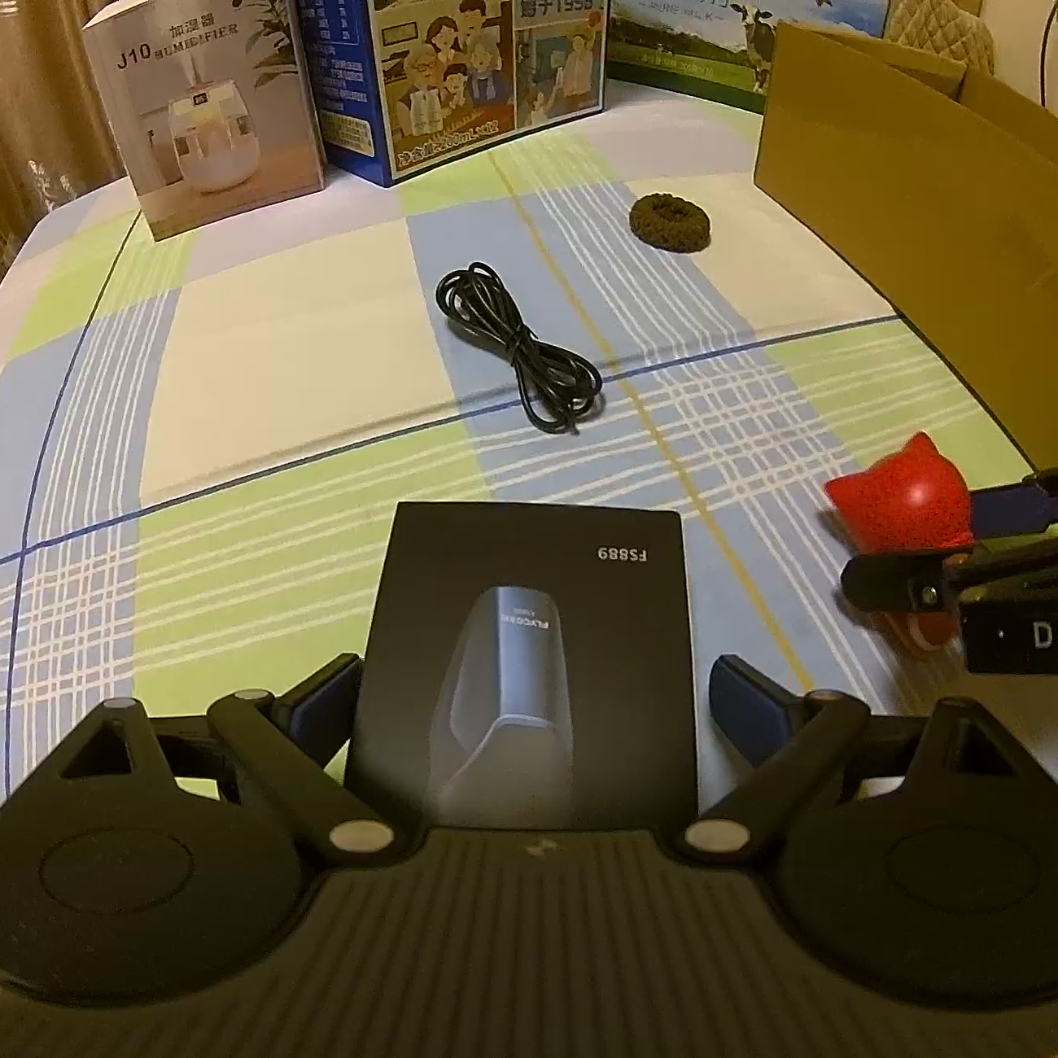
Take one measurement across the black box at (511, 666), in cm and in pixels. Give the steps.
Physical size ~ 7.4 cm
Edge pixels: (365, 666), (691, 666)
Apparent size = 691 - 365 = 326 px
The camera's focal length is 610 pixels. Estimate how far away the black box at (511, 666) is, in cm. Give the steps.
Distance from the camera = focal length * physical size / apparent size = 610 * 7.4 / 326 = 13.8 cm
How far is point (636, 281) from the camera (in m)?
0.290
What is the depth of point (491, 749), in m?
0.119
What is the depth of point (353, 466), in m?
0.226
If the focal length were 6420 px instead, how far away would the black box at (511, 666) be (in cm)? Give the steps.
Distance from the camera = focal length * physical size / apparent size = 6420 * 7.4 / 326 = 145.7 cm
